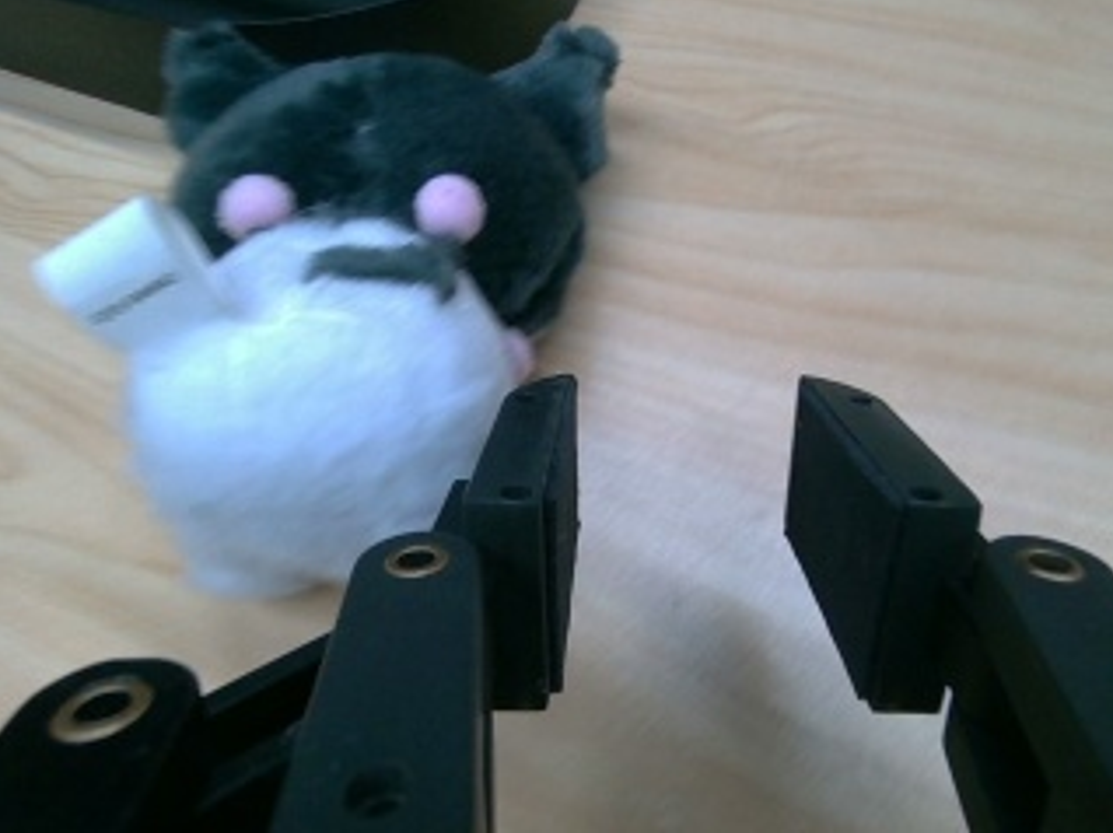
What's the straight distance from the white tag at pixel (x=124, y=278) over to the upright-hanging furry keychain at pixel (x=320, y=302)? 21 millimetres
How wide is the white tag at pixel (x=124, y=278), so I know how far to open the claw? 17 millimetres
